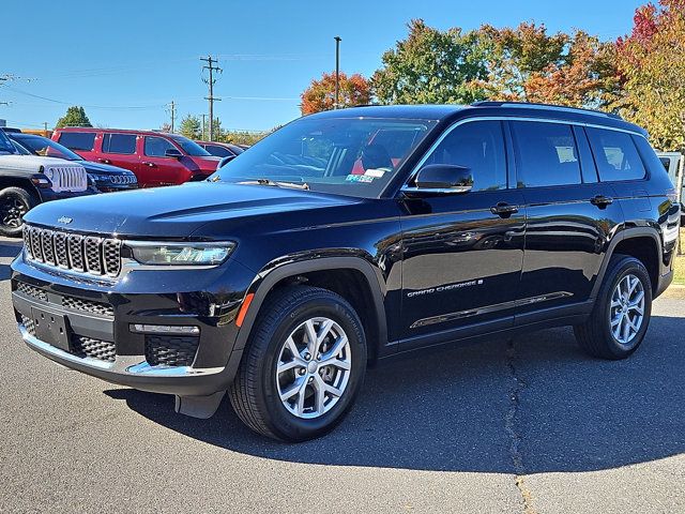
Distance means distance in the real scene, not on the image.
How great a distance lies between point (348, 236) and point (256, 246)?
1.98ft

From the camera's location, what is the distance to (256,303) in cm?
369

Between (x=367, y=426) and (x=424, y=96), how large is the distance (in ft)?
159

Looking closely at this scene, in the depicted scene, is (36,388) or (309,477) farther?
(36,388)

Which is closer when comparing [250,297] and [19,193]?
[250,297]

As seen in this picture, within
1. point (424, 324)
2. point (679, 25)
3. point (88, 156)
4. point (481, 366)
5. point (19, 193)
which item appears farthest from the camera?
point (88, 156)

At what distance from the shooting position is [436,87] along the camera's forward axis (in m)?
52.0

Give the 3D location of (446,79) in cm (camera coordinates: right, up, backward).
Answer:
(727, 1235, -5231)

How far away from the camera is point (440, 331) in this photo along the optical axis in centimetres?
466

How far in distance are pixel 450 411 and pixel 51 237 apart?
8.30ft

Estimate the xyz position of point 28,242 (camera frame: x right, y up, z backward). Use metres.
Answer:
(-1.80, 0.08, -4.30)

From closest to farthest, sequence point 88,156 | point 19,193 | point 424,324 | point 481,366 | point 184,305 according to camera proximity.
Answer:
1. point 184,305
2. point 424,324
3. point 481,366
4. point 19,193
5. point 88,156

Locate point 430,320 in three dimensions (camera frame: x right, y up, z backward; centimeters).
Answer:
(54, -39, -457)

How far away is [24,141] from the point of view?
15.5m

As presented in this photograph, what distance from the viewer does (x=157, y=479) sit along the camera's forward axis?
3518 millimetres

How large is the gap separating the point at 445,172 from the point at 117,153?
15.3 m

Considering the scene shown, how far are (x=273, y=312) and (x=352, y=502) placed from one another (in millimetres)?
1011

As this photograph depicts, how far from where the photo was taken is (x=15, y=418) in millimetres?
4199

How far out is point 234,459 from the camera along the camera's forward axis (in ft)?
12.4

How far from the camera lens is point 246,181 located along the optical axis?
4.95 m

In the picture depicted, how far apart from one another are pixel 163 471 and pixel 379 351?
1408 mm

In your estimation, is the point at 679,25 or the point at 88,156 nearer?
the point at 679,25

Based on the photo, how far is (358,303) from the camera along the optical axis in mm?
4359
